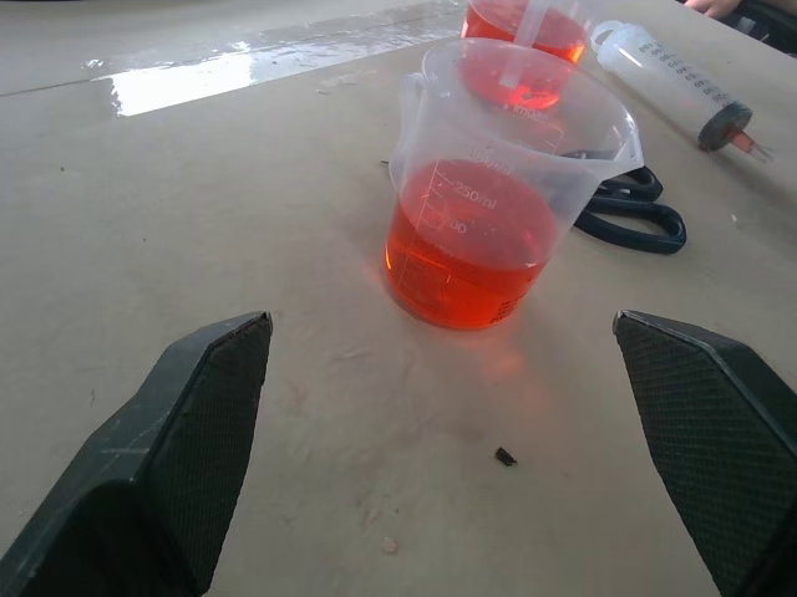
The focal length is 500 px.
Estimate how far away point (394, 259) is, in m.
0.183
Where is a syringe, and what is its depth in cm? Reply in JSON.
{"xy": [715, 118], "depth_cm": 33.1}
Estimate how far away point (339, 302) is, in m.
0.177
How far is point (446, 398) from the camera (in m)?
0.159
